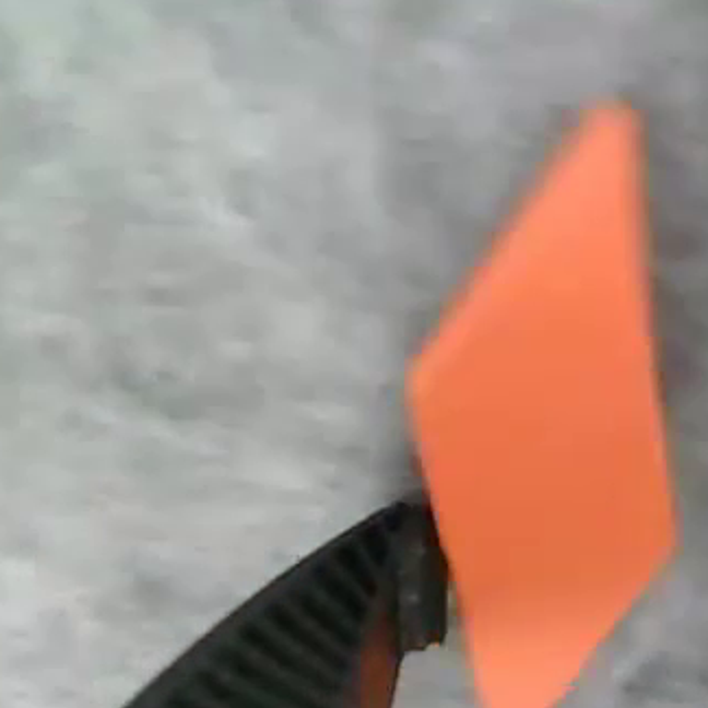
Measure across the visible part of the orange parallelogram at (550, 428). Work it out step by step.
True size ≈ 2.8 cm
Edges: (414, 441), (662, 419)
Size in the image = √((662 − 414)² + (441 − 419)²) = 249 px
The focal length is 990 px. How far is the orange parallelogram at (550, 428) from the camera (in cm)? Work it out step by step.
Distance = focal length × true size / size in the image = 990 × 2.8 / 249 = 11.1 cm
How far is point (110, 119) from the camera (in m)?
0.10
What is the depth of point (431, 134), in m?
0.10
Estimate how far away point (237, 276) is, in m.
0.11
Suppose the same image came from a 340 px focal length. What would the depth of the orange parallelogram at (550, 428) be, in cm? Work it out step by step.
Distance = focal length × true size / size in the image = 340 × 2.8 / 249 = 3.8 cm
